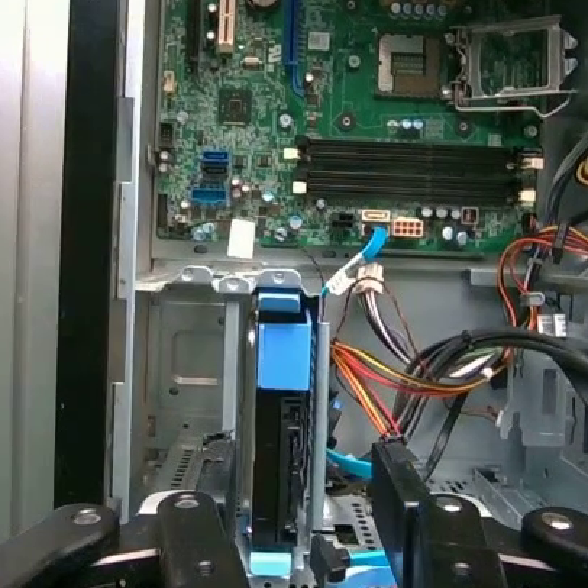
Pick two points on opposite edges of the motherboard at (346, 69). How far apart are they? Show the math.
Real span ≈ 24.3 cm
Edge pixels: (163, 60), (552, 80)
Apparent span = √((552 - 163)² + (80 - 60)²) = 390 px
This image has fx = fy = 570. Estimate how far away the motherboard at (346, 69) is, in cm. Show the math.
Distance = focal length · real span / apparent span = 570 · 24.3 / 390 = 35.5 cm
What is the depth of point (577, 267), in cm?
33.8
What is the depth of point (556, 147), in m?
0.377
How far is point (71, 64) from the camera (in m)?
0.210
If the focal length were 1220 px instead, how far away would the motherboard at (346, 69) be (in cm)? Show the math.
Distance = focal length · real span / apparent span = 1220 · 24.3 / 390 = 76.0 cm
